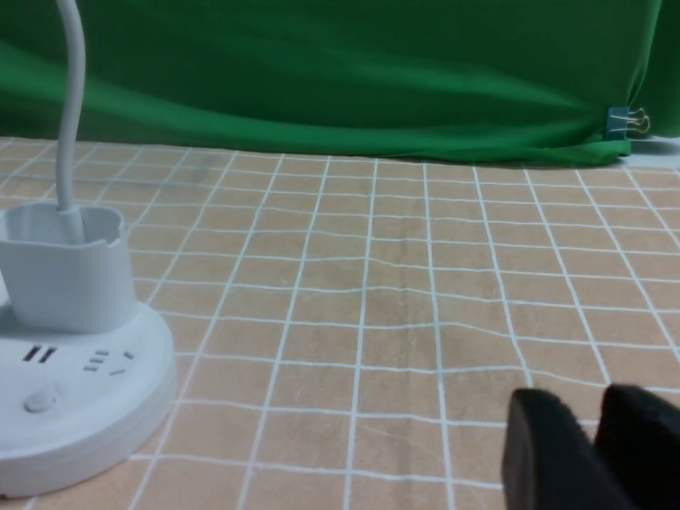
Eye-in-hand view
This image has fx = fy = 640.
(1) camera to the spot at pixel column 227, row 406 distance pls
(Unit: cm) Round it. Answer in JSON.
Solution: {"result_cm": 35}
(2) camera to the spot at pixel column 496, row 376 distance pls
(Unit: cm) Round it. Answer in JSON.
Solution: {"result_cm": 37}
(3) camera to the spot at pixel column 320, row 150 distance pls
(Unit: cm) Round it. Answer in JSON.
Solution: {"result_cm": 66}
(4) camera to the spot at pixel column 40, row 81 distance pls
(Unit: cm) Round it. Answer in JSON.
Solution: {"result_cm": 66}
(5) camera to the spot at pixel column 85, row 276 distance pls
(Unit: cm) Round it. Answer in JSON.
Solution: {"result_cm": 33}
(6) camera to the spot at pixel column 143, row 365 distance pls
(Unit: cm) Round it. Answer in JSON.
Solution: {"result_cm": 33}
